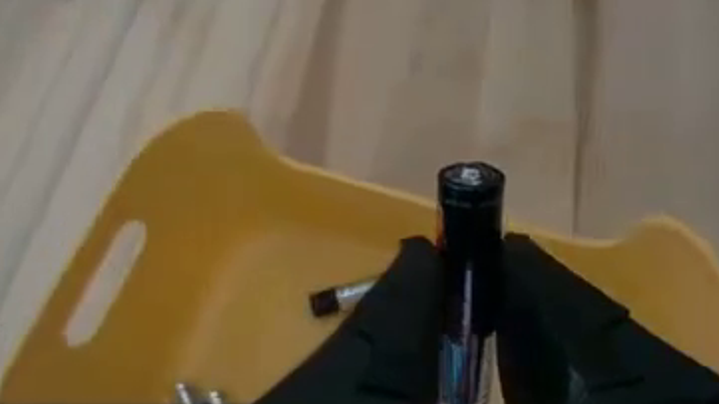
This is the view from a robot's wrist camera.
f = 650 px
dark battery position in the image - (465, 271)
